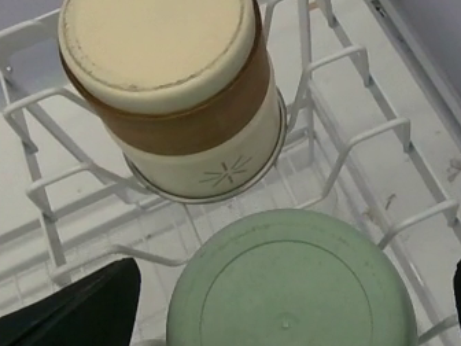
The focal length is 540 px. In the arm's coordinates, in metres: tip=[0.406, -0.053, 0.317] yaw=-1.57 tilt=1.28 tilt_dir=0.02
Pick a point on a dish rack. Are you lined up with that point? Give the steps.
Dish rack: at (388, 170)
Where the gripper would land, going straight down: (292, 257)
Offset right in the image ≈ 0.060 m
Offset up in the image ≈ 0.165 m
Image right, in the arm's axes = (cos(yaw), sin(yaw)) = (cos(-1.57), sin(-1.57)) = (0.001, -1.000)
Image up, in the arm's axes = (-sin(yaw), cos(yaw)) = (1.000, 0.001)
Move = offset right × image right + offset up × image up = 0.060 × (0.001, -1.000) + 0.165 × (1.000, 0.001) = (0.165, -0.060) m
Goal = tip + move = (0.406, -0.053) + (0.165, -0.060) = (0.571, -0.113) m
Length of the move = √(0.165² + (-0.060)²) = 0.176 m
Lined up (within 0.02 m)? 0.176 ≥ 0.02, so no
